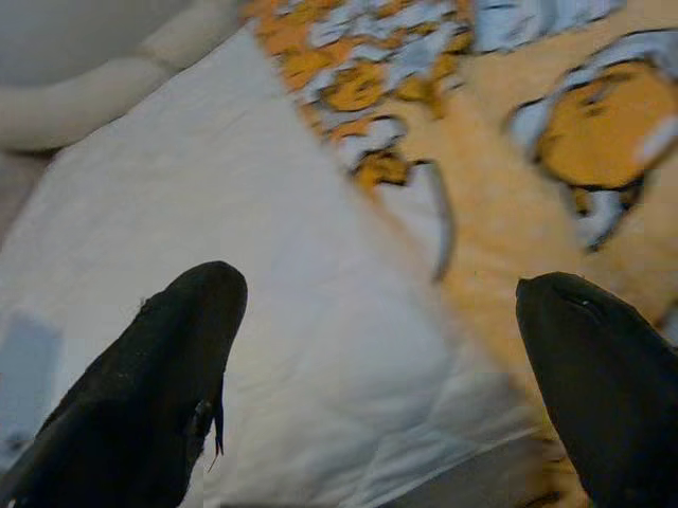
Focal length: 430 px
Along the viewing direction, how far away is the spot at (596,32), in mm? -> 445mm
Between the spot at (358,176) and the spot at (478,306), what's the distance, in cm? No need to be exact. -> 19cm
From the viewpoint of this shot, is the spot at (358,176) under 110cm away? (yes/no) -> yes
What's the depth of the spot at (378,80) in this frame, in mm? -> 594mm
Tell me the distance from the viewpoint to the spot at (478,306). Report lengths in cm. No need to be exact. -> 34cm
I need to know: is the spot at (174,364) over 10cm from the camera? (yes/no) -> no
